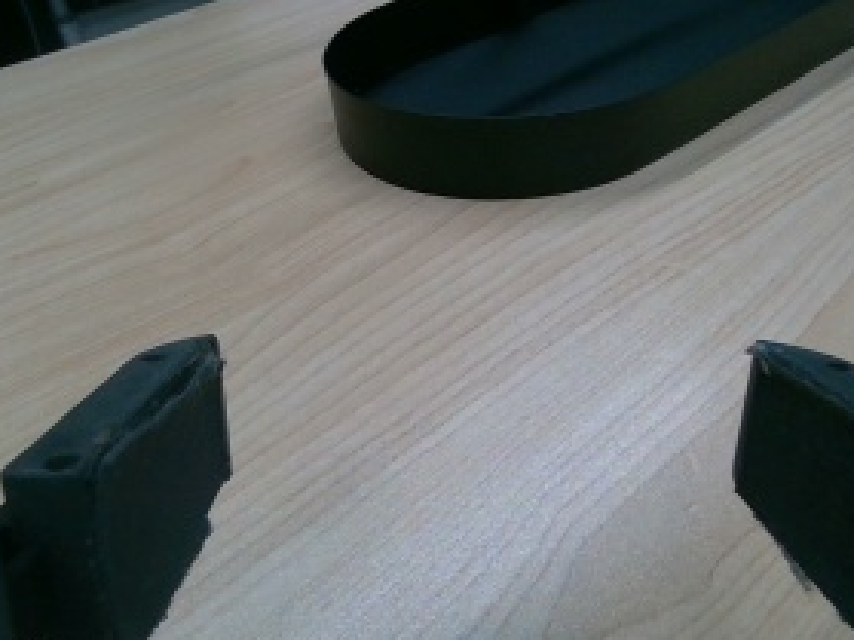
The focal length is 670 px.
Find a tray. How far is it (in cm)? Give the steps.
Pixel: (528, 81)
Edges: (332, 84), (785, 84)
Size in pixels = 785 − 332 = 453 px
True size ≈ 19.1 cm
Depth = focal length × true size / size in pixels = 670 × 19.1 / 453 = 28.2 cm
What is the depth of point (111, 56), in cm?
39.5
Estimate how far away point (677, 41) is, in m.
0.324
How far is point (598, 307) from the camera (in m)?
0.192
